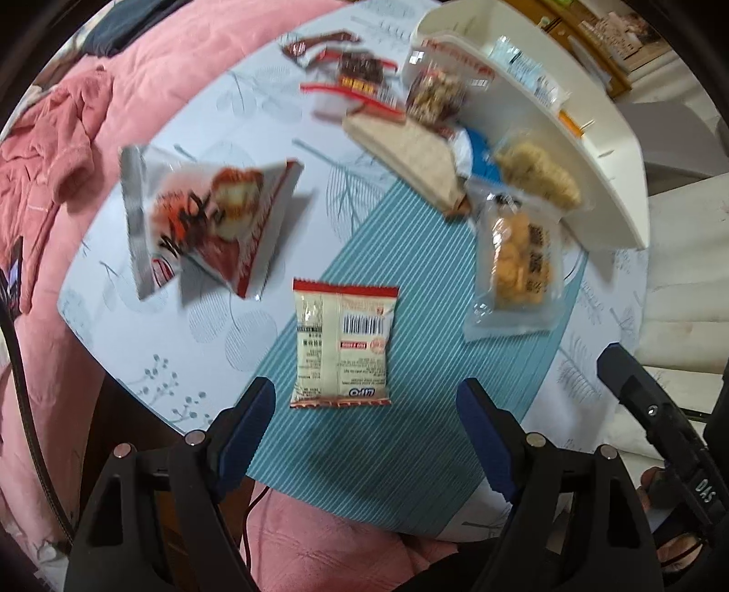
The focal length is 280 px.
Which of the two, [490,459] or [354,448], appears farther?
[354,448]

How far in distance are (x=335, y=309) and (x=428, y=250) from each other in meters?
0.087

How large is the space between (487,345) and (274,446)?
18.7 centimetres

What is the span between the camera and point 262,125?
182mm

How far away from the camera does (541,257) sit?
0.181 meters

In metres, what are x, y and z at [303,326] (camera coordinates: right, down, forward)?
(-0.037, 0.011, 0.173)

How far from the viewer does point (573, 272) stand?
0.249 meters

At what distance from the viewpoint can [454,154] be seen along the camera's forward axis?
0.639 feet

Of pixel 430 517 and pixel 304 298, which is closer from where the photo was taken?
pixel 304 298

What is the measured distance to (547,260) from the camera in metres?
0.182

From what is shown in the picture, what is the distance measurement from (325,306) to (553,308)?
7.26 inches

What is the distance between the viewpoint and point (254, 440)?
87 mm

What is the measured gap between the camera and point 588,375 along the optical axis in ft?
0.838

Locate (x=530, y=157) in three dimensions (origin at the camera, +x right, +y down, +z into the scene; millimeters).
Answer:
(138, -125, 176)

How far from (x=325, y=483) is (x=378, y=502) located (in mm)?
51

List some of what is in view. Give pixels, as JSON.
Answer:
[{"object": "bench", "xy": [218, 283]}]

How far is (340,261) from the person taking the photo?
0.635 feet

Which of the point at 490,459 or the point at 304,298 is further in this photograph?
the point at 304,298
